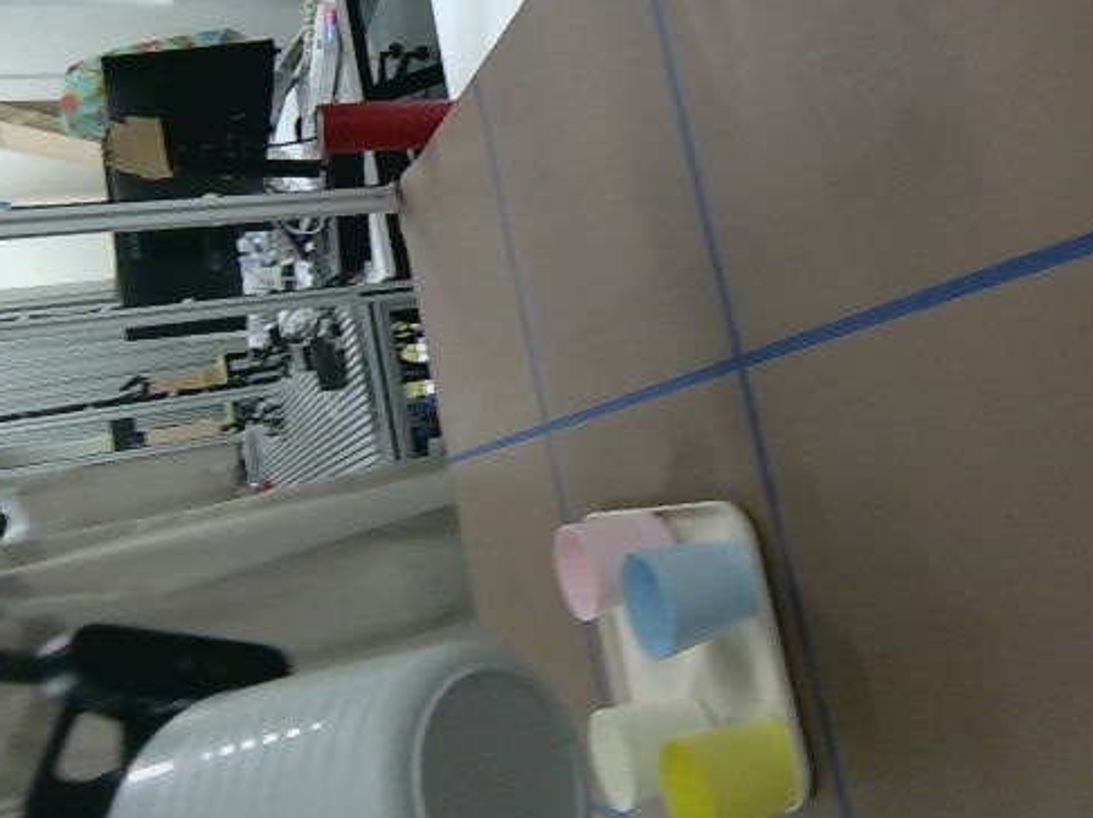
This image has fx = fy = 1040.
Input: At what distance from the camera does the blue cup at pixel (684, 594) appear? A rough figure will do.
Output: 74 centimetres
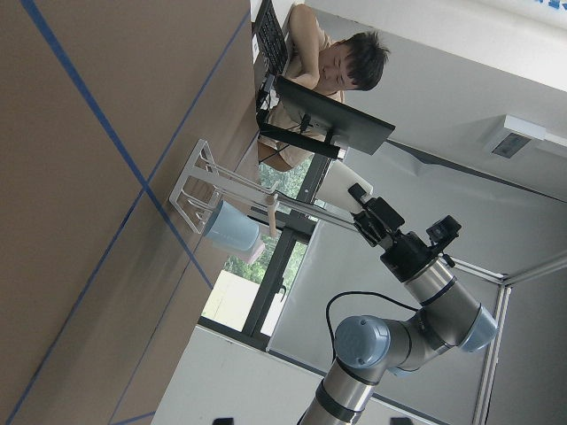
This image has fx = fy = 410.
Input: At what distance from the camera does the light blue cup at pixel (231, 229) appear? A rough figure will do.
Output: 73 centimetres
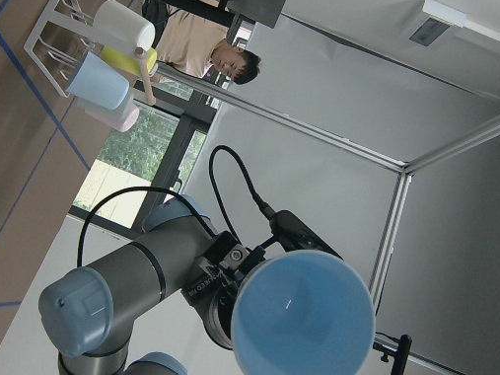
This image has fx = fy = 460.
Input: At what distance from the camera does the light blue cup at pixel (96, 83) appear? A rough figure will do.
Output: 72 centimetres
